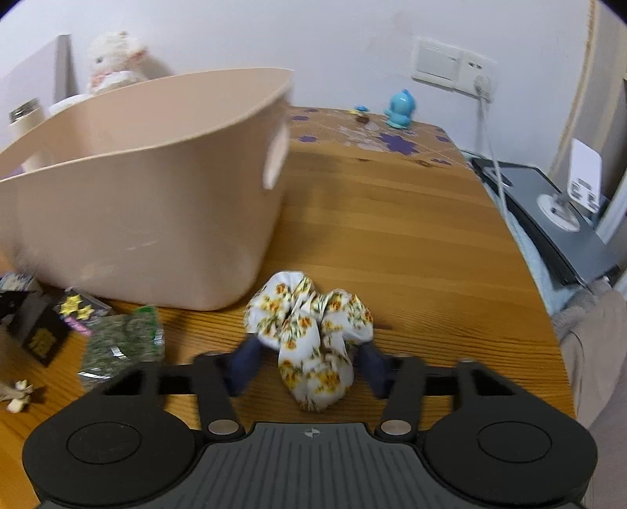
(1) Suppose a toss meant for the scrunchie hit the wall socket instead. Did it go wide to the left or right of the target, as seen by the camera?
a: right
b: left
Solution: a: right
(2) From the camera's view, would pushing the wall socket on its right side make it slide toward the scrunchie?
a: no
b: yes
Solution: b: yes
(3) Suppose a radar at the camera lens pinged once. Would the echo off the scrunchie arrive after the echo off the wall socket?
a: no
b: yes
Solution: a: no
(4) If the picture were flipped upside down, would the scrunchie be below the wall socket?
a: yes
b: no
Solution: b: no
